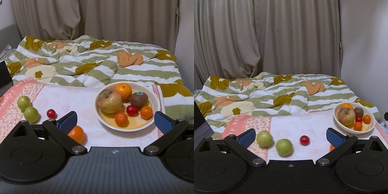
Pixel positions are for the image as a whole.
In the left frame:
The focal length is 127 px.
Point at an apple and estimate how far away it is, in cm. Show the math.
Pixel: (109, 100)
Endpoints: (100, 92), (118, 111)
Apparent size = √((118 − 100)² + (111 − 92)²) = 26 px
Actual size ≈ 7.5 cm
Distance from the camera = focal length × actual size ÷ apparent size = 127 × 7.5 ÷ 26 = 36.6 cm
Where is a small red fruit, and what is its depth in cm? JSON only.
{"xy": [51, 113], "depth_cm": 34.7}
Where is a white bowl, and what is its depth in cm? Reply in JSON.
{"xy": [154, 97], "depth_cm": 38.9}
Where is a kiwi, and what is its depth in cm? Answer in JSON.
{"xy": [138, 99], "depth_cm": 36.9}
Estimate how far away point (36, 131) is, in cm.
7.5
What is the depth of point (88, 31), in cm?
143.0
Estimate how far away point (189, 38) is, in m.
0.93
